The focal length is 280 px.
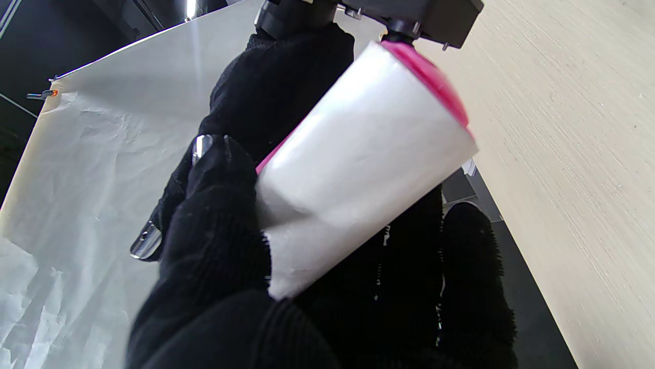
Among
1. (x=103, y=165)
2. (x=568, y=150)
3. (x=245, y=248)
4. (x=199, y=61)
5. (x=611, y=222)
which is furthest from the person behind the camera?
(x=199, y=61)

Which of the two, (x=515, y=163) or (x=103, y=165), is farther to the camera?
(x=103, y=165)

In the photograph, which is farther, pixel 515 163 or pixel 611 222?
pixel 515 163

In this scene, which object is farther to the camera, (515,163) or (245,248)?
(515,163)

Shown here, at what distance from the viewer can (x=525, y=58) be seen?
321 mm

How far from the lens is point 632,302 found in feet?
0.847

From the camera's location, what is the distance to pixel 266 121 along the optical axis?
146mm

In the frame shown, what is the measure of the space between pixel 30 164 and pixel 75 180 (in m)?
0.207

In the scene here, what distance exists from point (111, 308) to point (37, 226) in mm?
355

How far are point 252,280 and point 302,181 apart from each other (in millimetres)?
37

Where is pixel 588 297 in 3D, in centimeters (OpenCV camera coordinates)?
(30.7, 12.1, 31.5)

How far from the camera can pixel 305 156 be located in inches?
3.63

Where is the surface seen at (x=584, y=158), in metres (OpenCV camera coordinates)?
(0.263, -0.033, 0.274)

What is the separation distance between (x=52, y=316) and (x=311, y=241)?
756 mm

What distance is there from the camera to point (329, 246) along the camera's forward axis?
0.100 metres

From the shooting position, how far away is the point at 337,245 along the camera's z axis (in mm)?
99

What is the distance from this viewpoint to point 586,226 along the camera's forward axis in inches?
11.57

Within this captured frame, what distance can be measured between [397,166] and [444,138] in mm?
15

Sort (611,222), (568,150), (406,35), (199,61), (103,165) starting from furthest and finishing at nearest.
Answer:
(199,61) → (103,165) → (568,150) → (611,222) → (406,35)

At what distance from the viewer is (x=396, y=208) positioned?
92 mm

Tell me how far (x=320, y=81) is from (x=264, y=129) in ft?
0.132

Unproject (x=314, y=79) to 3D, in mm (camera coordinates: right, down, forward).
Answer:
(-3, -60, 149)

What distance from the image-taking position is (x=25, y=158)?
821 mm
